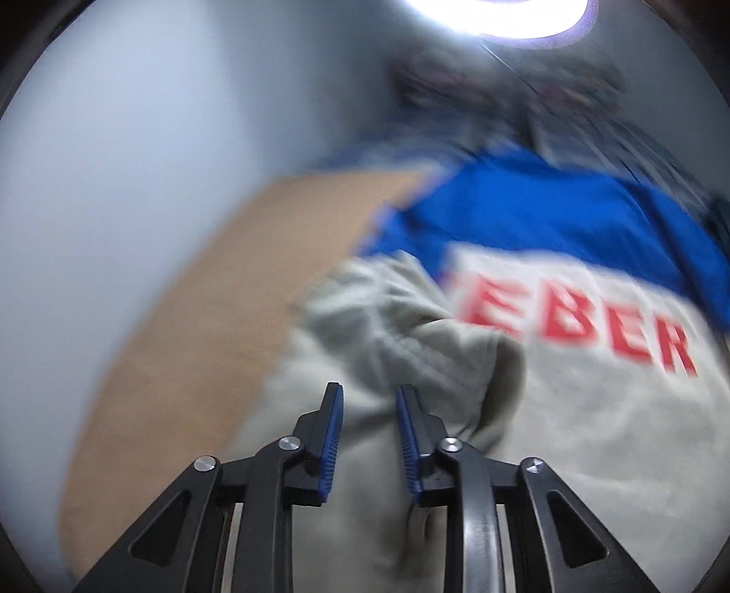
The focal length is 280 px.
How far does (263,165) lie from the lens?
0.371m

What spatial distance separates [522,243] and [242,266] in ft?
0.982

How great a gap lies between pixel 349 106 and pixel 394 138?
14.4 cm

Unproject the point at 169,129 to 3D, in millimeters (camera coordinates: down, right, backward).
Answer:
(-225, -237, -220)

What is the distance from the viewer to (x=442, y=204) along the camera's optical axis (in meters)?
0.251

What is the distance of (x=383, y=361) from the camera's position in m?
0.135

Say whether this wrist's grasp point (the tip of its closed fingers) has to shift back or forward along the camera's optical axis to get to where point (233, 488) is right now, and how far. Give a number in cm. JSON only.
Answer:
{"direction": "back", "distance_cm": 7.0}

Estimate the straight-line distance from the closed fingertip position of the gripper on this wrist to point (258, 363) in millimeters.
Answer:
125

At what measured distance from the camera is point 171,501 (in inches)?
1.83

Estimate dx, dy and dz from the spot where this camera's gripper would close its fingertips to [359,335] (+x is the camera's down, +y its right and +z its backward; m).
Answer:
(-0.026, -0.004, -0.021)

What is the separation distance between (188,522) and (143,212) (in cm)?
33.2

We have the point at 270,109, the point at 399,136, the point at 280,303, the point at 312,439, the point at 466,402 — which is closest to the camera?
the point at 312,439

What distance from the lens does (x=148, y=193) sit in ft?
0.759

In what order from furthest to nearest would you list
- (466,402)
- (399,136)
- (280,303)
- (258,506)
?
1. (399,136)
2. (280,303)
3. (466,402)
4. (258,506)

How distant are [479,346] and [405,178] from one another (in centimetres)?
32.3

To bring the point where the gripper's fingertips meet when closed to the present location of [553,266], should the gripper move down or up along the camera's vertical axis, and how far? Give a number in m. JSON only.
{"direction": "up", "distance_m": 0.076}

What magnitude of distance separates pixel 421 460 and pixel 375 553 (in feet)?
0.229

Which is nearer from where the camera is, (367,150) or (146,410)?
(146,410)

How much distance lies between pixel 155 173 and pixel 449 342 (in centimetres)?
35.3

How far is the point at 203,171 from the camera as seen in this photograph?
28.8cm

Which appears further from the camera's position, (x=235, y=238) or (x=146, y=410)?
(x=235, y=238)

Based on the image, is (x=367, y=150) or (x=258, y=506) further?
(x=367, y=150)

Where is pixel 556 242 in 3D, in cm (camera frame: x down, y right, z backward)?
(-6.5, 17.2, -20.3)

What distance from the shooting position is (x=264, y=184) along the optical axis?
1.276ft

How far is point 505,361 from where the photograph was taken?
114mm

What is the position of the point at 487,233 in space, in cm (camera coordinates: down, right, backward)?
(-7.2, 10.9, -22.5)

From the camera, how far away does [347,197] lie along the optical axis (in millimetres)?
357
